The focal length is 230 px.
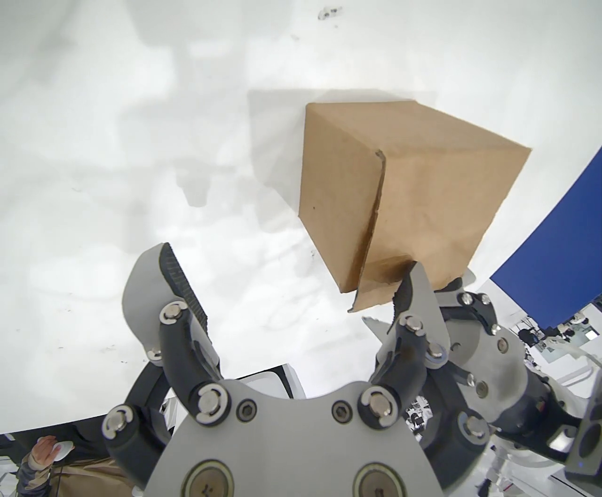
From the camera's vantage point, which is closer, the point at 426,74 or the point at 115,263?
the point at 426,74

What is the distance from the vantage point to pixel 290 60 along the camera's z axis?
0.366 feet

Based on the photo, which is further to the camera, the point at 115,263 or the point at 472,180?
the point at 115,263

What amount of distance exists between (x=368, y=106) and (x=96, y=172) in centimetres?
15.6

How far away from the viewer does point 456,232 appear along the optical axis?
11.4 centimetres

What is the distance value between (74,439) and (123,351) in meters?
0.880

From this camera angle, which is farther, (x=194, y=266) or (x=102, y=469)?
(x=102, y=469)

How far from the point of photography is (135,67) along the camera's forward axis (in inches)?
3.73

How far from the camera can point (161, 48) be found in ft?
0.306

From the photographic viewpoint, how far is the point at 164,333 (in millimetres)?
76

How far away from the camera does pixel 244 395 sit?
0.205ft

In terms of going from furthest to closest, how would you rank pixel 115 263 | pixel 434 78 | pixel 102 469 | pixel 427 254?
pixel 102 469 > pixel 115 263 > pixel 434 78 > pixel 427 254

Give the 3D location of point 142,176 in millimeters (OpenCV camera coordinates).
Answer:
(-88, -46, 128)

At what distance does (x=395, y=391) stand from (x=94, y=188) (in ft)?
0.570

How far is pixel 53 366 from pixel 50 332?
0.230ft

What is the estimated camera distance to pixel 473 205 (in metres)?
0.105

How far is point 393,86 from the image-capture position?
0.446 feet

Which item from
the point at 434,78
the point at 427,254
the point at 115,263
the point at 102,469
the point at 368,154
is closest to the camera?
the point at 368,154

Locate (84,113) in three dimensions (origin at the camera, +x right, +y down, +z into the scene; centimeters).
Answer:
(-10.0, -6.8, 10.0)

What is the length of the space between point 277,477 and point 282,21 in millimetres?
168

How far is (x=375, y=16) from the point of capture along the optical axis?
108 millimetres

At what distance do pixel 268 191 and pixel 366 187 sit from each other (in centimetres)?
8.8

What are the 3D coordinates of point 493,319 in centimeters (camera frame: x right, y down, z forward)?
(15.3, 5.0, 16.4)
